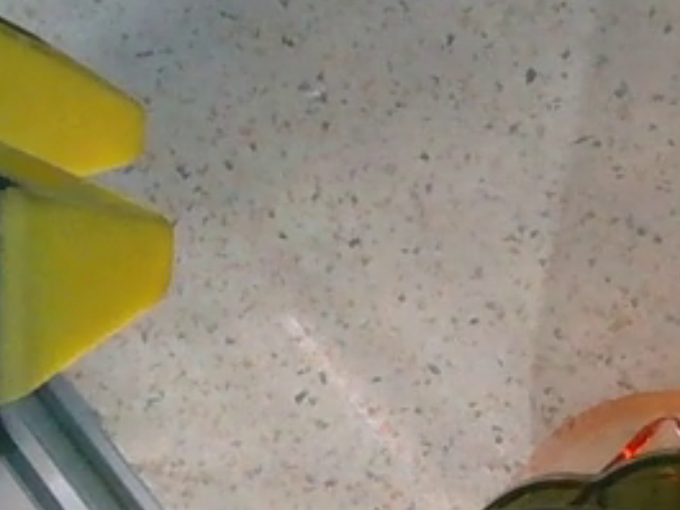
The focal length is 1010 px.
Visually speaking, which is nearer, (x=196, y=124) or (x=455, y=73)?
(x=455, y=73)

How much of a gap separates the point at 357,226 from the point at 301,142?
0.03m

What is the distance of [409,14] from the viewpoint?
314 mm

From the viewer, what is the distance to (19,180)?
0.502ft

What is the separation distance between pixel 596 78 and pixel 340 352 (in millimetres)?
116

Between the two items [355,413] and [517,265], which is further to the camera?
[355,413]

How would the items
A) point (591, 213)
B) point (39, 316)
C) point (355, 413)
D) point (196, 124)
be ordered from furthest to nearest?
point (196, 124)
point (355, 413)
point (591, 213)
point (39, 316)

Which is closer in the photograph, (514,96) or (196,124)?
(514,96)

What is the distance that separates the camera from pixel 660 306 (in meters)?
0.28

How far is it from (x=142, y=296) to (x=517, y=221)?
15.0cm

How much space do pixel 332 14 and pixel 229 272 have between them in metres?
0.09

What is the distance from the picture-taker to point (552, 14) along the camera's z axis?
11.58 inches

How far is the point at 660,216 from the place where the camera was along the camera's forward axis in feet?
0.92

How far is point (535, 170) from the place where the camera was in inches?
11.65

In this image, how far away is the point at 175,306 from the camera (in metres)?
0.35

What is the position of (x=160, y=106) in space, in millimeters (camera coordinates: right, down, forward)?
(-60, -50, 352)

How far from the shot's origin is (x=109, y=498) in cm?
36.3

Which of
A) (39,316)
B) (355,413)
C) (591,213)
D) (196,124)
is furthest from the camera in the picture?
(196,124)

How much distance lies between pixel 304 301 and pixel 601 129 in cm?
10.9

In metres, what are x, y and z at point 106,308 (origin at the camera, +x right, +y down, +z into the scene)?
(-0.039, 0.009, 0.170)

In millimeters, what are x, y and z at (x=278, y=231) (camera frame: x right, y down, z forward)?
(-20, -7, 333)

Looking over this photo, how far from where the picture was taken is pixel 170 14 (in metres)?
0.35
